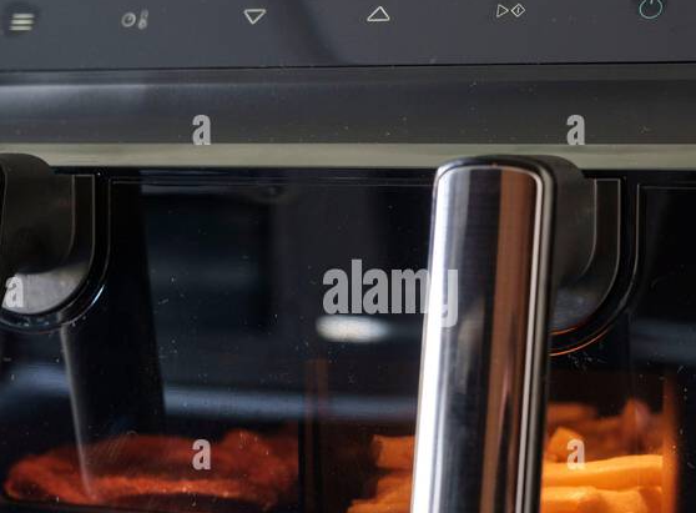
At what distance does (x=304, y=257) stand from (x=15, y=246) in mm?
87

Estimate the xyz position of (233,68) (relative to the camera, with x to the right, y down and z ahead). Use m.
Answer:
(-0.04, -0.06, 0.45)

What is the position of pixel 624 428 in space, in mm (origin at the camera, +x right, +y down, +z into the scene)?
(79, 49, 396)

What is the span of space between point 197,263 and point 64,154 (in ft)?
0.20

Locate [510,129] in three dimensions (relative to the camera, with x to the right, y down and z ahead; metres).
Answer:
(0.05, -0.04, 0.42)

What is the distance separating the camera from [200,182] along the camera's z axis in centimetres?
44

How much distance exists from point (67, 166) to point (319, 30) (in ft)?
0.30

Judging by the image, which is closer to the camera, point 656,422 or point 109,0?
point 656,422

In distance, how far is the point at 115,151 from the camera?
45 centimetres

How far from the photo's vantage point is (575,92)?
1.34ft

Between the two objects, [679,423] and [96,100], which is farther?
[96,100]

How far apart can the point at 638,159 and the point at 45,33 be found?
20 cm

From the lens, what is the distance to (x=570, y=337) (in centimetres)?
40

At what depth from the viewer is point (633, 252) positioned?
39 centimetres

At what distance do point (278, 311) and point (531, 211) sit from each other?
0.11 meters

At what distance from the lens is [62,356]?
18.0 inches

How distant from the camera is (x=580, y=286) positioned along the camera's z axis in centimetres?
39

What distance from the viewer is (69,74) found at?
466mm

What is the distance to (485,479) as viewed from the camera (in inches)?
13.2

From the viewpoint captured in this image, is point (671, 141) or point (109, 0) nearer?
point (671, 141)

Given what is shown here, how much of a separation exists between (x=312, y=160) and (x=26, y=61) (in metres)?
0.11
